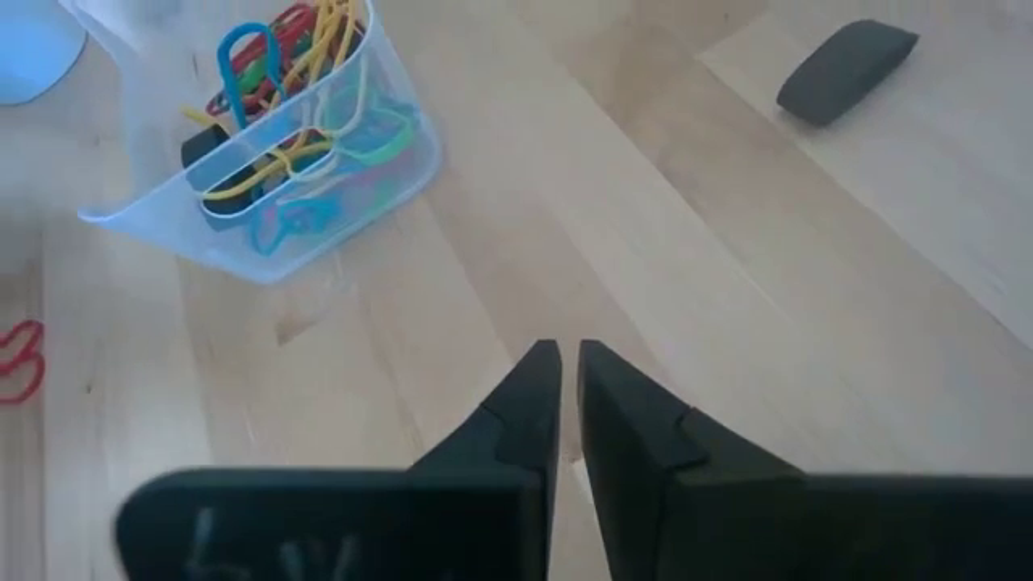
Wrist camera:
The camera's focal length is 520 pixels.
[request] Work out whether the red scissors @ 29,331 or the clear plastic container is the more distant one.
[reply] The red scissors.
